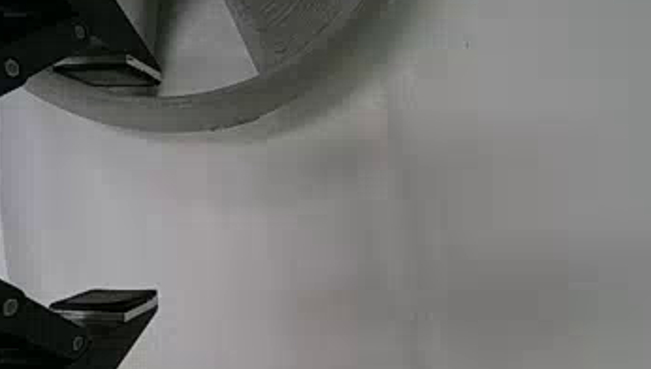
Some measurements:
The spot at column 356, row 270 — depth? Round it. Reply in plain English.
=> Roughly 26 centimeters from the viewpoint.
How far does the camera sit from the spot at column 78, row 272? Round it. Reply in plain English.
=> Looks like 26 centimeters.
Checking: how far is the spot at column 507, row 232 from my camera right now? Round it. Reply in plain English.
=> Roughly 26 centimeters.
Estimate the camera's range to the spot at column 305, row 208. Round it. Reply in plain English.
=> Depth: 27 centimeters.
Along the viewing direction, how far away is the spot at column 200, row 194? Round it. Reply in plain English.
=> Close to 27 centimeters.
Where along the depth axis is the spot at column 424, row 89, counting from the camera? Round it. Reply in plain English.
=> 27 centimeters or so.
please estimate depth for the spot at column 490, row 349
Round it. Reply in plain English.
=> Roughly 26 centimeters from the viewpoint.
